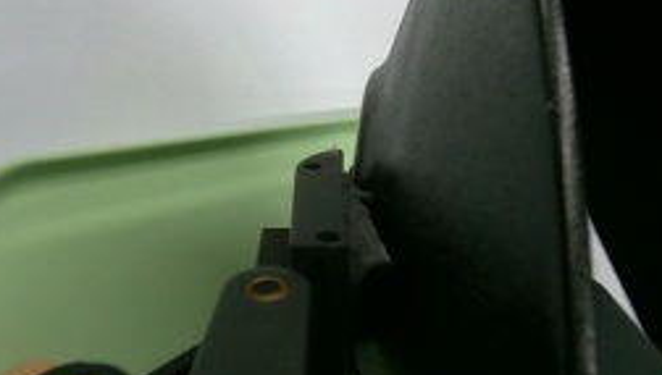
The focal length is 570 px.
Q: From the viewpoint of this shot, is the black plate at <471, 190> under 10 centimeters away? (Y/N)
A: Y
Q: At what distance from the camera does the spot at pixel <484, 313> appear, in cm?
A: Around 6.3 centimeters.
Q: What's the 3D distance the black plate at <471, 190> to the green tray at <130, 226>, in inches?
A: Somewhere around 7.1 inches.
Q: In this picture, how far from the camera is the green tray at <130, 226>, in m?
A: 0.220 meters.
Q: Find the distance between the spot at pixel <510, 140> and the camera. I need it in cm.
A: It's roughly 6.2 centimeters from the lens.
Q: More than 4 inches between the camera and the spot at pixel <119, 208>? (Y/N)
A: Y
